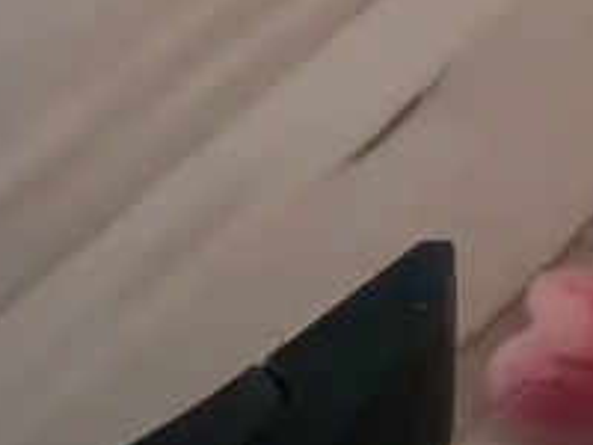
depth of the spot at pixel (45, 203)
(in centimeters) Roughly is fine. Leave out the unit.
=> 18
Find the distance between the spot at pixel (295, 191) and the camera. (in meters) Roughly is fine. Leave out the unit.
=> 0.17
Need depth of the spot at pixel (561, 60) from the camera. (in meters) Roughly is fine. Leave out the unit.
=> 0.18
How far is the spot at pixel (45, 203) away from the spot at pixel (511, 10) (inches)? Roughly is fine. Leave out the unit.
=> 4
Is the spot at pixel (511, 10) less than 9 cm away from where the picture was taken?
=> no
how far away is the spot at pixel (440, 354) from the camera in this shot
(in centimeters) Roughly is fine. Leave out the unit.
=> 9
